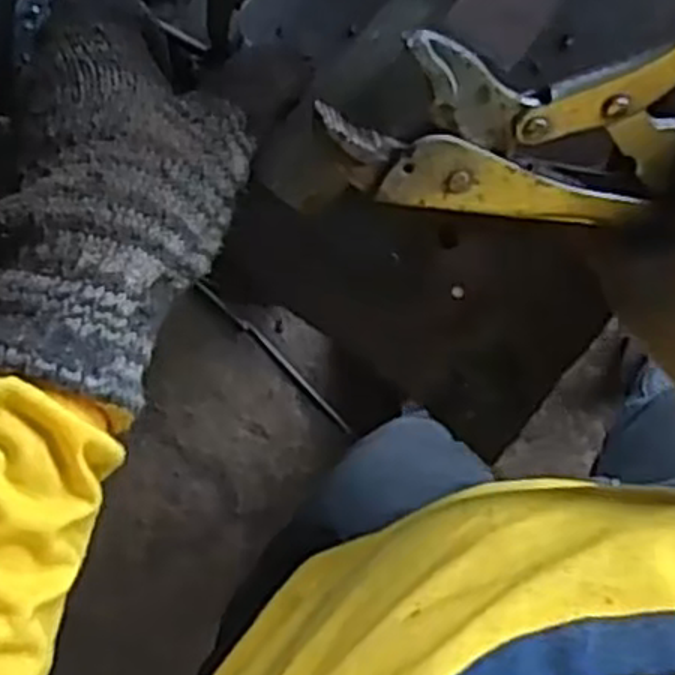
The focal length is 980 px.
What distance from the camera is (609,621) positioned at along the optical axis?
0.906ft

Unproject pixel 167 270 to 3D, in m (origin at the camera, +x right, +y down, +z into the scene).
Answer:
(-0.055, -0.022, 0.311)

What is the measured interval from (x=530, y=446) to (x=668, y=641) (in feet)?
3.446

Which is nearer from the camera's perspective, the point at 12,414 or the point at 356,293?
the point at 12,414

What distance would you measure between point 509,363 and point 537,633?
0.440 feet

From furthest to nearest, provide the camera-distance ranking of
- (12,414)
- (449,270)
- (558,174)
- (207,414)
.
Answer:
(207,414)
(449,270)
(558,174)
(12,414)

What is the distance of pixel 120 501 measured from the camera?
1.290 metres

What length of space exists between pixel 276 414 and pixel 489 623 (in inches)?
39.22

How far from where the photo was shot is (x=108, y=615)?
4.291 feet

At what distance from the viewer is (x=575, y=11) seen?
370 millimetres

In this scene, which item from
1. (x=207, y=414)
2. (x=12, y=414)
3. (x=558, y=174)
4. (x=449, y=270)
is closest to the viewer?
(x=12, y=414)

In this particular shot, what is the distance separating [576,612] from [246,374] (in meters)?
1.006

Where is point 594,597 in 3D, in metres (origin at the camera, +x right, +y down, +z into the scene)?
(0.068, 0.068, 0.285)

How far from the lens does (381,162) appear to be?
11.77 inches

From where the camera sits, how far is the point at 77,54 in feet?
1.018

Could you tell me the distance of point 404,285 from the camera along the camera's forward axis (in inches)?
15.83

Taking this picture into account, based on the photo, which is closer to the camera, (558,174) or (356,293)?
(558,174)

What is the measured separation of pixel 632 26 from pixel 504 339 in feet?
0.420

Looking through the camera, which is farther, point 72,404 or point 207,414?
point 207,414

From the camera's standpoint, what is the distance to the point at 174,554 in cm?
132.8

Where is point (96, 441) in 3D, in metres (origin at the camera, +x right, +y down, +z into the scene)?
(-0.075, 0.032, 0.305)

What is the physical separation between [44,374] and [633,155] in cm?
19.5

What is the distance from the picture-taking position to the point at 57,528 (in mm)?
300
